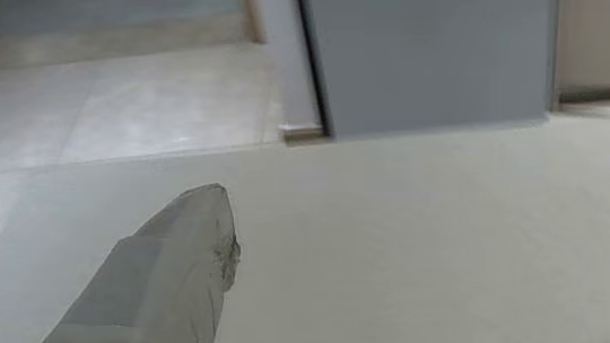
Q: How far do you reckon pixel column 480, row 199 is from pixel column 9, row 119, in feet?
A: 7.7 feet
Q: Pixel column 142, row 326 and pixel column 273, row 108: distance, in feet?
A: 7.9 feet
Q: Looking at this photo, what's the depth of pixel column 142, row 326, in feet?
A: 0.3 feet
